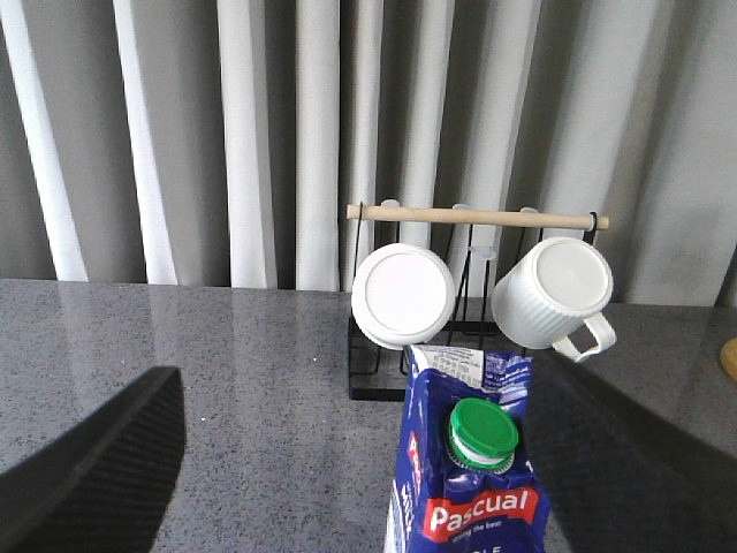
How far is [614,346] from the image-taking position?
0.653m

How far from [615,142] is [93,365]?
1.964 feet

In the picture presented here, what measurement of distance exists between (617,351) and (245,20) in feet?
1.769

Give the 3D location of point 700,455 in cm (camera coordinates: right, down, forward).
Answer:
(4.2, 2.6, 7.2)

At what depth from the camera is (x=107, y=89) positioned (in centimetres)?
65.1

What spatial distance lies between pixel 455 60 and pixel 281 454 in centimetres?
44.3

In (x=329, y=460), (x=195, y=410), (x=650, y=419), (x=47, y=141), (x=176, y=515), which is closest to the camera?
(x=650, y=419)

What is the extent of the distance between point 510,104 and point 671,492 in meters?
0.585

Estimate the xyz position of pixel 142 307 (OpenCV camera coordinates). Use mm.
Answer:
(-271, 67, 677)

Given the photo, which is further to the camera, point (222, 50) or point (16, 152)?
point (16, 152)

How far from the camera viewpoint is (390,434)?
508 mm

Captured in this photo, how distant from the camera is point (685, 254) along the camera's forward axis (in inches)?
27.84

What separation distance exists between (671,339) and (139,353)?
0.604m

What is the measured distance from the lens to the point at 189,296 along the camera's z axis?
703 millimetres

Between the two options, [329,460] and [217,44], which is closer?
[329,460]

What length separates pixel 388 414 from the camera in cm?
53.2

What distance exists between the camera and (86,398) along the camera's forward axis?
53.2 cm

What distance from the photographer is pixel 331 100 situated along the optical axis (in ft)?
2.003

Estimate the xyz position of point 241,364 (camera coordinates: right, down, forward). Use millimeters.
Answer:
(-133, 118, 588)

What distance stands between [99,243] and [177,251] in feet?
0.332

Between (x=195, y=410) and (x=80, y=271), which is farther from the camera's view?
(x=80, y=271)

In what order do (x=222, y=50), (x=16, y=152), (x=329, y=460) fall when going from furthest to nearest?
(x=16, y=152)
(x=222, y=50)
(x=329, y=460)

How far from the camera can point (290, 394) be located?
55.0 centimetres
